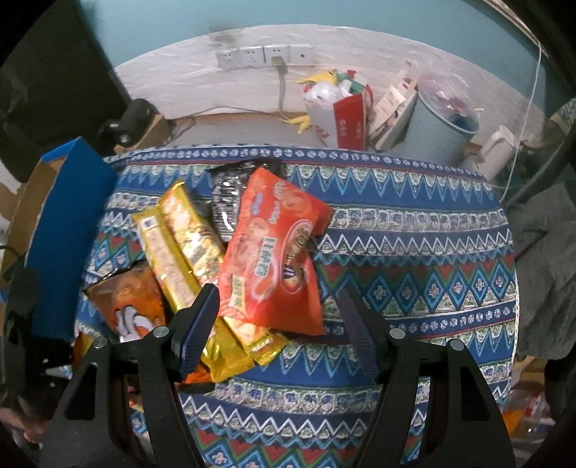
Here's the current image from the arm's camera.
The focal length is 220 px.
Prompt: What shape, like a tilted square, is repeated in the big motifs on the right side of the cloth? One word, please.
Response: Diamond

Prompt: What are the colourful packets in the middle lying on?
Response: A patterned cloth

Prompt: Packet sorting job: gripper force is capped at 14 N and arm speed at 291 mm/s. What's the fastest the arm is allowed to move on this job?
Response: 291 mm/s

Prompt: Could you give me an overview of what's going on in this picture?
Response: Several shiny packets in red, yellow, black and orange lie in a pile on a patterned cloth, with two dark gripper fingers reaching in from the bottom. Behind the cloth are a row of wall sockets, a bag of odds and ends and a pail with a plastic liner.

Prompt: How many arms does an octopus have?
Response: Eight arms

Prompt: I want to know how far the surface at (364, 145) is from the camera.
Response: 0.680m

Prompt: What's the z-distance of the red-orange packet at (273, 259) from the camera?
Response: 0.187m

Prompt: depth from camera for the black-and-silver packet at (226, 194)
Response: 0.238m

